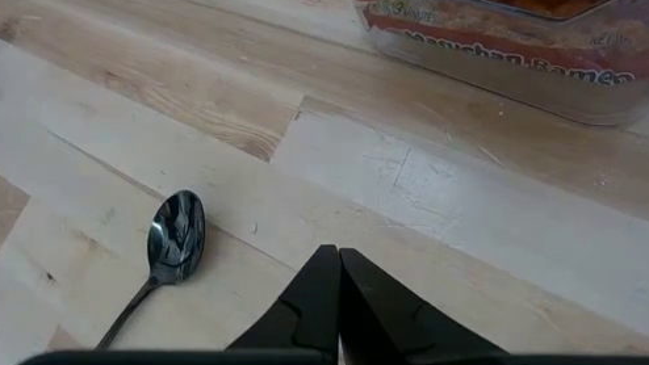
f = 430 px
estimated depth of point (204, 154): 248 mm.
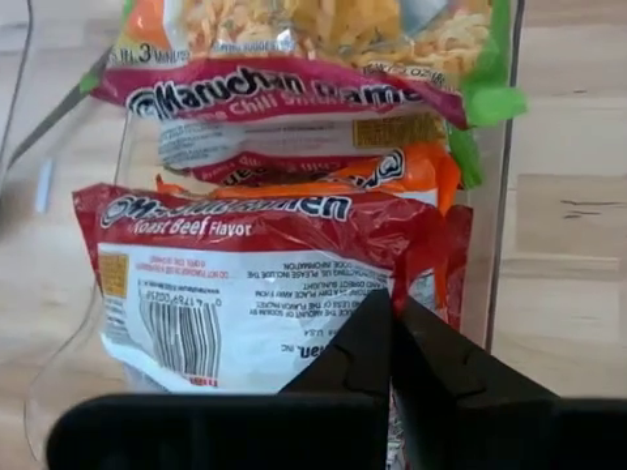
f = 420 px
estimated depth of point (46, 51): 339 mm.
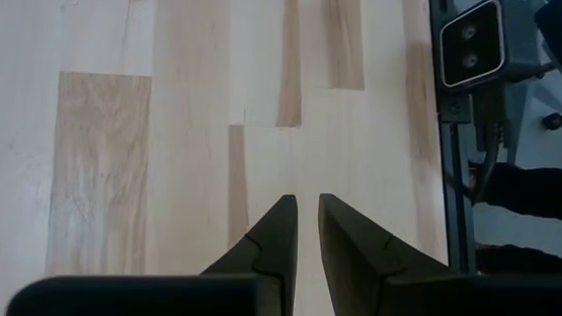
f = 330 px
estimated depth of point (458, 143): 225 mm.
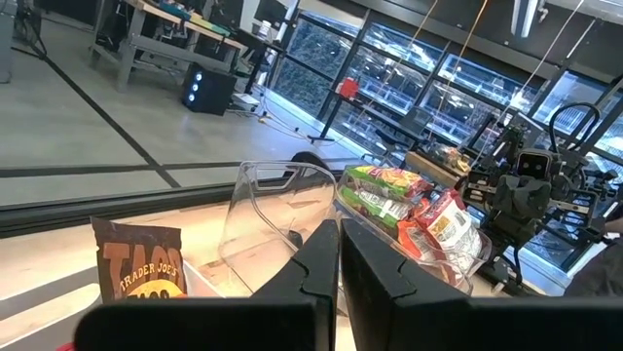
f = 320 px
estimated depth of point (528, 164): 536 mm.
